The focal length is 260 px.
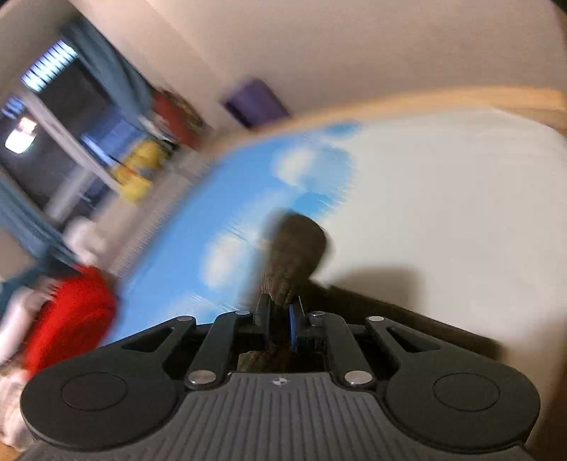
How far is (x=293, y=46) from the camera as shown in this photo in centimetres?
87.2

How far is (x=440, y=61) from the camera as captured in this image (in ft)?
1.898

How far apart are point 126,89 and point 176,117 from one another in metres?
0.749

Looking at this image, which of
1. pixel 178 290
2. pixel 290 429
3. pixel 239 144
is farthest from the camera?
pixel 239 144

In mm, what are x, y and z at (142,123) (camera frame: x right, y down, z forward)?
(-975, -796, 1539)

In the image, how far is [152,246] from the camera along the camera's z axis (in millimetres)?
1035

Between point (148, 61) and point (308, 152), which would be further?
point (148, 61)

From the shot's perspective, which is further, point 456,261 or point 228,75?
point 228,75

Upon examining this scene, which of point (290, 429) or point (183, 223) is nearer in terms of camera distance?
point (290, 429)

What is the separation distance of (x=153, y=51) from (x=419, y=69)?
1316mm

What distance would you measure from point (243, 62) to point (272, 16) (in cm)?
35.5

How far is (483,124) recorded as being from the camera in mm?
290

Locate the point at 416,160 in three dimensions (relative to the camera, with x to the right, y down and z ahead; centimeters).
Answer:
(20.5, -11.8, 35.4)

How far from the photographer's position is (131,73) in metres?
1.435

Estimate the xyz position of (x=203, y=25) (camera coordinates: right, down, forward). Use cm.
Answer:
(-39.7, -106.6, 96.4)

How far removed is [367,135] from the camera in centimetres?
49.2

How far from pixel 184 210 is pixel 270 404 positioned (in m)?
1.075

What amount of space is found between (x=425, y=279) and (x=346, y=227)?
0.154m

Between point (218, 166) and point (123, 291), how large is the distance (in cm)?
69.0

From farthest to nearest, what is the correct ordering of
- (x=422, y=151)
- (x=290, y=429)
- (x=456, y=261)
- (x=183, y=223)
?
(x=183, y=223) > (x=422, y=151) > (x=456, y=261) > (x=290, y=429)

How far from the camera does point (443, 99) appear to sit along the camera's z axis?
373 mm

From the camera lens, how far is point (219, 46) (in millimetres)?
1064

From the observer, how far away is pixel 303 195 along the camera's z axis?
0.507 meters
